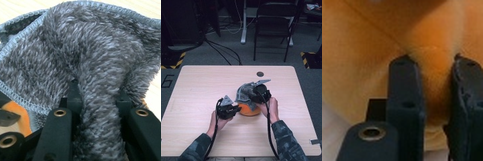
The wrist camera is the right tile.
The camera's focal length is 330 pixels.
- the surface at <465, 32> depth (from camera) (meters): 0.100
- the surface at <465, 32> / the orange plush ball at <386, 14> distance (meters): 0.025
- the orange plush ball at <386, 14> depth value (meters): 0.104
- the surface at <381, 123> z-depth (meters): 0.075
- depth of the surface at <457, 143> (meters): 0.086
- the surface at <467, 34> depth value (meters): 0.100
